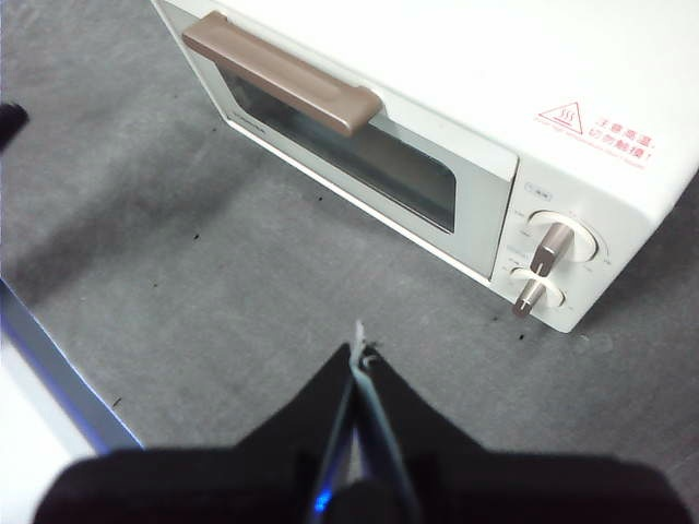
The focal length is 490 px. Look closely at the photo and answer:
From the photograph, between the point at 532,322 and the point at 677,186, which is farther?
the point at 532,322

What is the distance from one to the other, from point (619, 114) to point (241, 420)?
0.33 m

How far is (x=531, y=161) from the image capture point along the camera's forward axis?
222mm

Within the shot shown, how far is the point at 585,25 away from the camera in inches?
9.43

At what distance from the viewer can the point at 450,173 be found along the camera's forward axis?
277 mm

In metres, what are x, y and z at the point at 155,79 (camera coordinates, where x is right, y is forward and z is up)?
(-0.224, 0.548, 0.201)

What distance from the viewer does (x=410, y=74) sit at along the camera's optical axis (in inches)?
9.59

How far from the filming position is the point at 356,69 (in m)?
0.26

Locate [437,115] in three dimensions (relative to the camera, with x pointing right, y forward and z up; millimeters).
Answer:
(38, 239, 71)

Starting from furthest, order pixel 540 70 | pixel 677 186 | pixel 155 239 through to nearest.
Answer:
1. pixel 155 239
2. pixel 540 70
3. pixel 677 186

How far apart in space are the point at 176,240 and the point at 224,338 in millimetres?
112

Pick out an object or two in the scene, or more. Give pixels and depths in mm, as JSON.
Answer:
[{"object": "oven", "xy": [459, 120], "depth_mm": 233}]

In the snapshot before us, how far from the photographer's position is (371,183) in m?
0.37

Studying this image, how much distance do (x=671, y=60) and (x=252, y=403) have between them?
1.142 feet

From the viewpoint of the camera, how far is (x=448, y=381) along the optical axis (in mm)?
378

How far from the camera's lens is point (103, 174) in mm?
505

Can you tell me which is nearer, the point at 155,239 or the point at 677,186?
the point at 677,186

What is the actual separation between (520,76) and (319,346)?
0.26 meters
